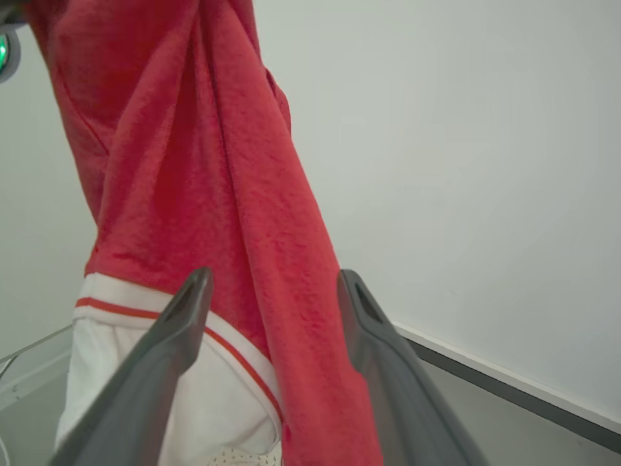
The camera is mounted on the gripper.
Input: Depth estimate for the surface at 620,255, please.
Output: Approximately 494 millimetres
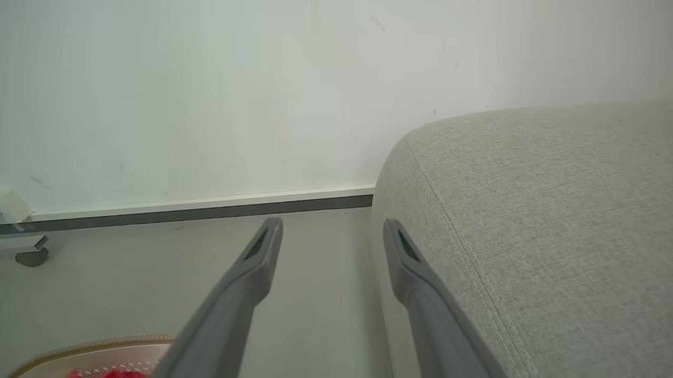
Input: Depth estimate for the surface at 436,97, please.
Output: Approximately 540 millimetres
